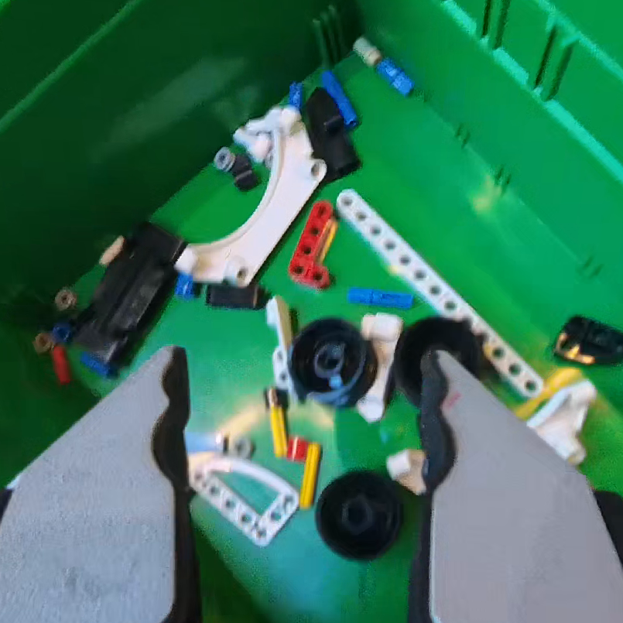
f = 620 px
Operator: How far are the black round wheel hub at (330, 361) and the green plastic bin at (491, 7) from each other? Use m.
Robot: Just about 0.12 meters.
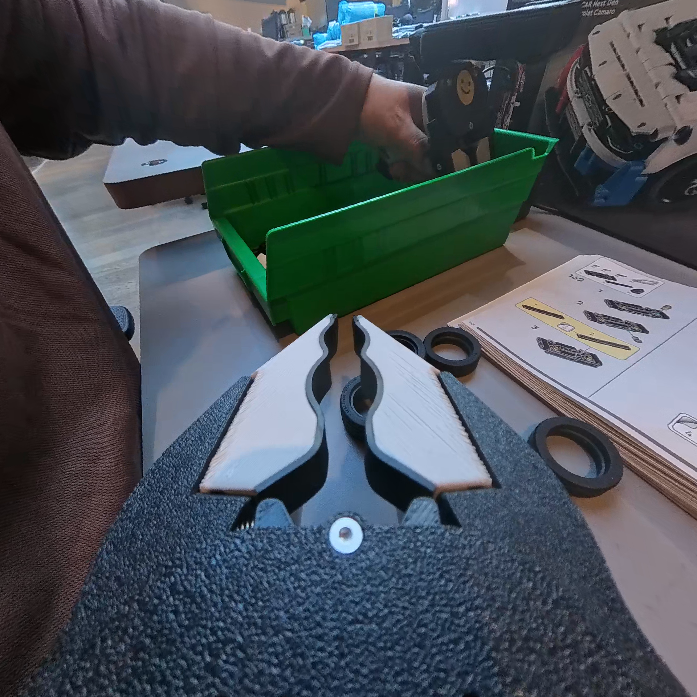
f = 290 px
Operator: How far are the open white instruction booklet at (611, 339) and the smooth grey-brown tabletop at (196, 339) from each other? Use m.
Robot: Just about 0.34 meters.
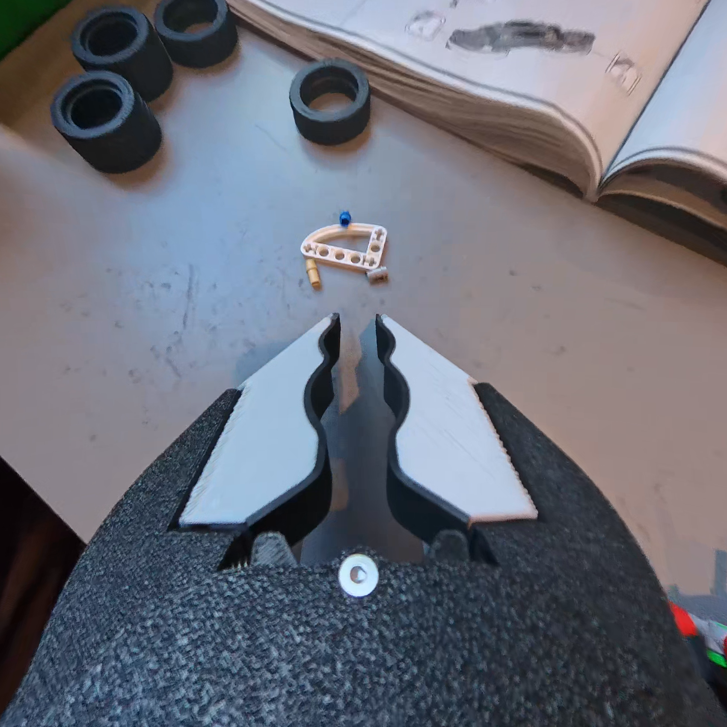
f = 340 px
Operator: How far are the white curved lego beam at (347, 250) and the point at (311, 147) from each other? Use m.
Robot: Just about 0.07 meters.
